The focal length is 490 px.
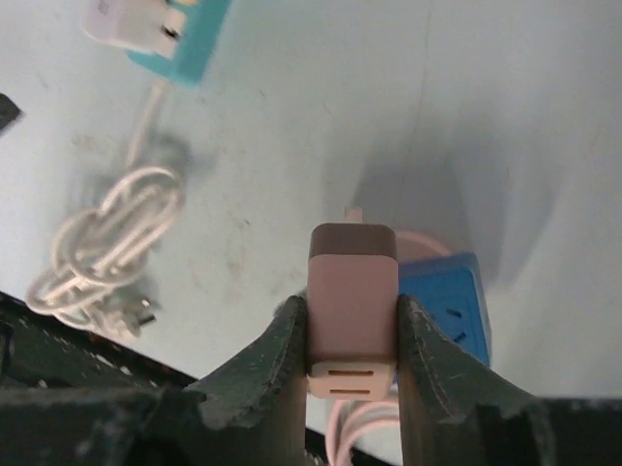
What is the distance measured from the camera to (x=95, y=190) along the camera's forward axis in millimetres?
439

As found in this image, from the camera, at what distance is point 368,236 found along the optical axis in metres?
0.143

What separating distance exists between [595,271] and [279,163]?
233 mm

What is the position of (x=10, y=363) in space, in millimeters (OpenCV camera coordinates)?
(-294, 129, 498)

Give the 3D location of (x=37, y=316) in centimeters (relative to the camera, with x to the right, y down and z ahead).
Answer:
(-26.3, 8.1, 48.9)

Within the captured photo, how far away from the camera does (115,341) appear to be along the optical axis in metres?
0.458

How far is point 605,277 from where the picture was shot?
293mm

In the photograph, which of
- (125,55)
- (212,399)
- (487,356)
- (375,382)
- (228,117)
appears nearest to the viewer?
(212,399)

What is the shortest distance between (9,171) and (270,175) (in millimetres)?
268

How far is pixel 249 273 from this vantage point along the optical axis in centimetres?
39.1

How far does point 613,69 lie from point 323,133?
19.2 centimetres

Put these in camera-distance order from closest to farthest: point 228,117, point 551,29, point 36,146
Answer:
1. point 551,29
2. point 228,117
3. point 36,146

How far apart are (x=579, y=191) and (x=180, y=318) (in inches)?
12.78

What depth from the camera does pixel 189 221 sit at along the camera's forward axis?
407 mm

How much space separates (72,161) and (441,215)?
1.062 feet

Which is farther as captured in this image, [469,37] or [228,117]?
[228,117]

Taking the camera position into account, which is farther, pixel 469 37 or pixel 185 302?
pixel 185 302

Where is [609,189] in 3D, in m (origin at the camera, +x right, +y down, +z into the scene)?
(0.187, -0.028, 0.288)

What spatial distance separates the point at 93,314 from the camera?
0.413 m

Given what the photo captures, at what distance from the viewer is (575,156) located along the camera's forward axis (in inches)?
11.54

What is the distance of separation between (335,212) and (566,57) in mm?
182

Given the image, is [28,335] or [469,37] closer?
[469,37]

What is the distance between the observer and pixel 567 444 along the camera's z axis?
3.0 centimetres
